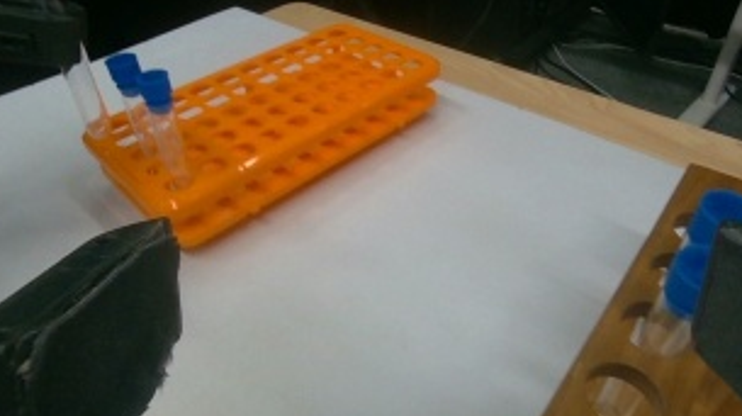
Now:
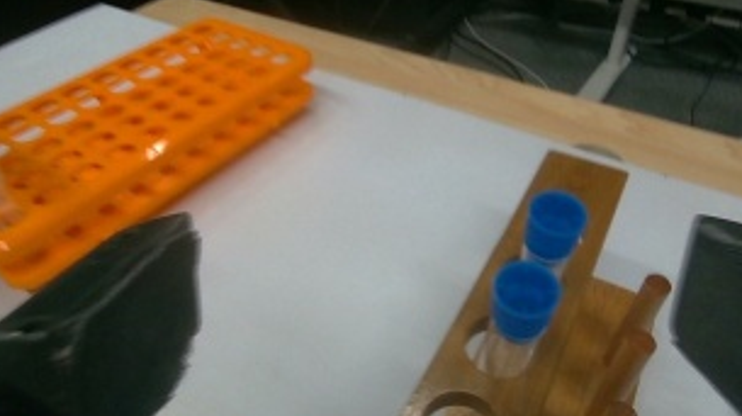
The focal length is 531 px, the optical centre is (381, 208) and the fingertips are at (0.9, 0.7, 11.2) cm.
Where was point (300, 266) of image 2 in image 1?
[424, 255]
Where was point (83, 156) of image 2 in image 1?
[236, 137]
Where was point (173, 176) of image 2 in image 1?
[311, 162]
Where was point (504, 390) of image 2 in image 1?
[661, 367]
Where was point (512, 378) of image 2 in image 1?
[668, 357]
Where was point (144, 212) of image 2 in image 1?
[283, 192]
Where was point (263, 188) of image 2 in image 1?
[387, 182]
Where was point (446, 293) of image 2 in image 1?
[569, 295]
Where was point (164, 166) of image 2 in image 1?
[303, 153]
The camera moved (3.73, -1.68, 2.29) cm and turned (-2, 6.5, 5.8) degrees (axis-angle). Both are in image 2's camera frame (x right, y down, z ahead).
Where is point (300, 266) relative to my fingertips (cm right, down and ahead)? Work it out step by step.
Same point in image 1: (424, 255)
Lens distortion: small
Without the rotation = (424, 255) rotated by (2, -6.5, -5.8) degrees = (367, 235)
Disparity in x = 367 - 300 = 67 px
Pixels from centre = 367 - 381 = -14 px
Depth = (focal length * move right - pixels from centre * move ahead) / disparity = (531 * 3.73 - (-14) * 2.29) / 67 = (1980.63 - (-32.06)) / 67 = 2012.69 / 67 = 30.0 cm
Right of the camera = (x - centre x) * depth / focal length = (300 - 381) * 30.0 / 531 = -4.6 cm
Down from the camera = (y - centre y) * depth / focal length = (266 - 208) * 30.0 / 531 = 3.3 cm
Offset = (right, down, depth) - fingertips = (-4.6, 3.3, 30.0) - (0.9, 0.7, 11.2) = (-5.5, 2.6, 18.8) cm
Would closing now pinch that exact spot? no
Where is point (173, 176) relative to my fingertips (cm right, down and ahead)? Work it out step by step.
Same point in image 1: (311, 162)
Lens distortion: small
Without the rotation = (311, 162) rotated by (2, -6.5, -5.8) degrees = (243, 153)
Disparity in x = 243 - 173 = 70 px
Pixels from centre = 243 - 381 = -138 px
Depth = (focal length * move right - pixels from centre * move ahead) / disparity = (531 * 3.73 - (-138) * 2.29) / 70 = (1980.63 - (-316.02)) / 70 = 2296.65 / 70 = 32.8 cm
Right of the camera = (x - centre x) * depth / focal length = (173 - 381) * 32.8 / 531 = -12.8 cm
Down from the camera = (y - centre y) * depth / focal length = (176 - 208) * 32.8 / 531 = -2.0 cm
Offset = (right, down, depth) - fingertips = (-12.8, -2.0, 32.8) - (0.9, 0.7, 11.2) = (-13.7, -2.7, 21.6) cm
Would closing now pinch that exact spot? no
